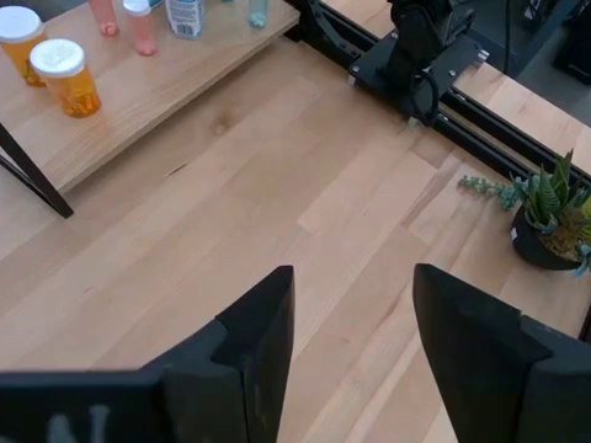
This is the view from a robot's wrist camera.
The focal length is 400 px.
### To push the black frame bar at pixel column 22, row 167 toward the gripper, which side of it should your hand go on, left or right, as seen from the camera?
left

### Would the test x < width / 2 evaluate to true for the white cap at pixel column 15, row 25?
yes

